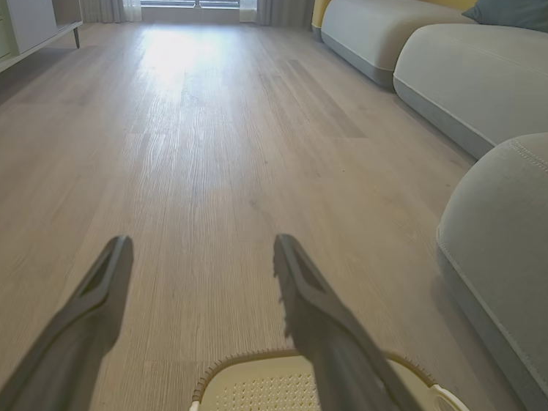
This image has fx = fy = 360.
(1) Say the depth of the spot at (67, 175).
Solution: approximately 98.8 centimeters
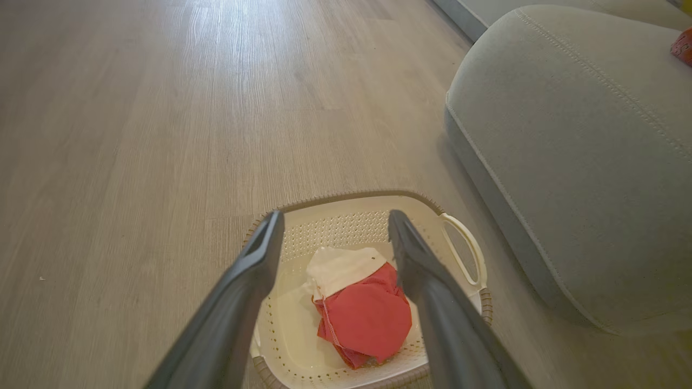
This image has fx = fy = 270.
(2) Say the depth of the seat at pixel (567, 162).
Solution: approximately 37.6 centimeters
